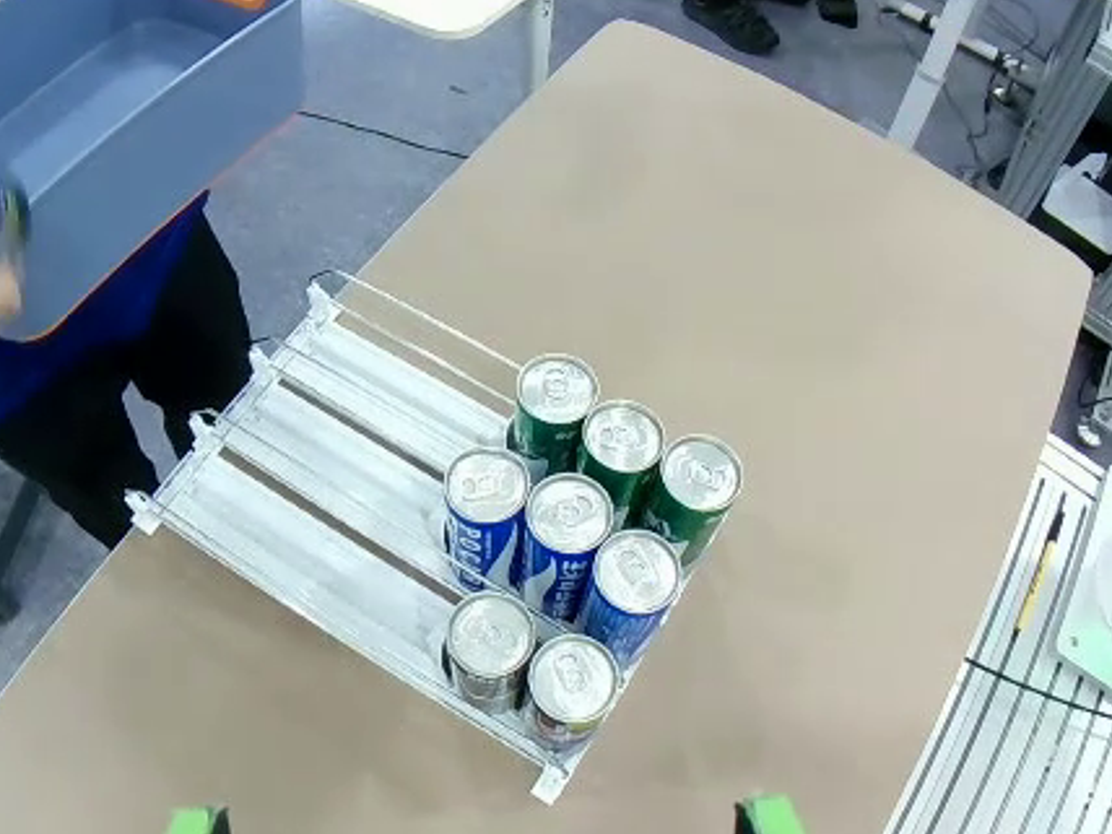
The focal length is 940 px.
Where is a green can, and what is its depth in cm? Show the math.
Pixel: (700, 481)
Endpoints: (656, 480), (723, 513)
Apparent size = √((723 − 656)² + (513 − 480)²) = 75 px
Real size ≈ 4.6 cm
Distance = focal length × real size / apparent size = 940 × 4.6 / 75 = 57.7 cm
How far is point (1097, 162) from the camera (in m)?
1.584
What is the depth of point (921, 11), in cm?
231.7
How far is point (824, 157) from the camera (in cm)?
85.9
